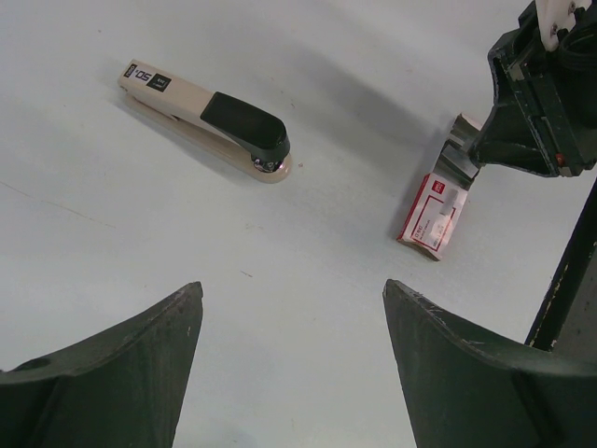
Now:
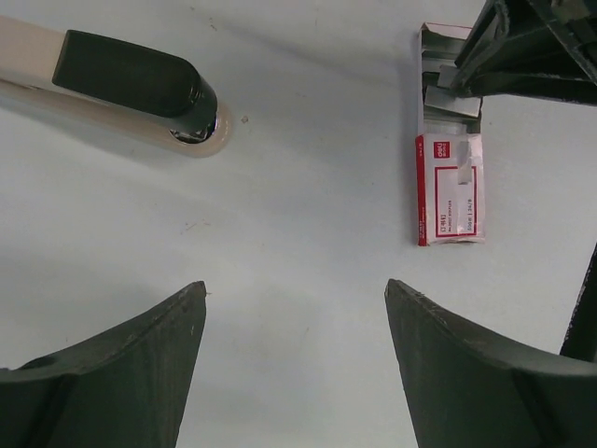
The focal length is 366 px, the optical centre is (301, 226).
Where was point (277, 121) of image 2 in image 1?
[322, 171]
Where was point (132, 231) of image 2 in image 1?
[210, 219]
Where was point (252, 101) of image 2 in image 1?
[308, 155]
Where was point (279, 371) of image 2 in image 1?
[286, 343]
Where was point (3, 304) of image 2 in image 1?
[111, 248]
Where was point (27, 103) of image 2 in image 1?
[167, 126]
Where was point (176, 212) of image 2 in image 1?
[242, 214]
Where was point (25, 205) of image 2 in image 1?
[146, 187]
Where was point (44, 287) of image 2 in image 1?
[141, 243]
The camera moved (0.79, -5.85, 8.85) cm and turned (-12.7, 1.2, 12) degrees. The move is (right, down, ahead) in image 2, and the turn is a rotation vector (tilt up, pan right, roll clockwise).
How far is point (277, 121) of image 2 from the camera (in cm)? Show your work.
Match in image 1: (322, 171)
Lens distortion: small
Corrected for the turn = (322, 171) rotated by (12.7, -1.2, -12) degrees = (294, 82)
Disparity in y = 82 - 121 = -39 px
Pixels from centre = 82 - 226 = -144 px
Depth = (focal length · move down - pixels from centre · move ahead) / disparity = (366 · (-5.85) - (-144) · 8.85) / (-39) = (-2141.1 - (-1274.4)) / (-39) = -866.7 / (-39) = 22.2 cm
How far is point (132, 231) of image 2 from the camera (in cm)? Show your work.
Match in image 1: (210, 219)
Lens distortion: small
Corrected for the turn = (210, 219) rotated by (12.7, -1.2, -12) degrees = (192, 157)
Disparity in y = 157 - 231 = -74 px
Pixels from centre = 157 - 226 = -69 px
Depth = (focal length · move down - pixels from centre · move ahead) / disparity = (366 · (-5.85) - (-69) · 8.85) / (-74) = (-2141.1 - (-610.65)) / (-74) = -1530.45 / (-74) = 20.7 cm
